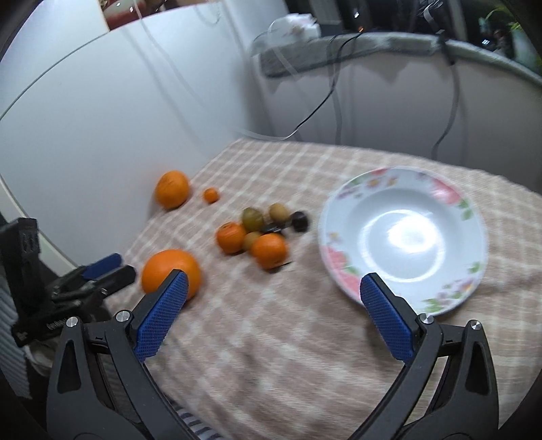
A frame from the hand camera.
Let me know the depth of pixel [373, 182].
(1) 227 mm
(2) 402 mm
(1) 227 mm
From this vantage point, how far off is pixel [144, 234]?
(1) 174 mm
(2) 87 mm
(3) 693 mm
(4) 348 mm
(4) 348 mm
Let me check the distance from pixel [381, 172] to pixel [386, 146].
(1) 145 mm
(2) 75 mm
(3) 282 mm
(3) 282 mm
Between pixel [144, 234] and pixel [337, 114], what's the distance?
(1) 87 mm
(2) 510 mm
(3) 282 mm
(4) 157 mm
(2) 510 mm
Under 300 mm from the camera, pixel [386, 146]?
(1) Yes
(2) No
(2) No
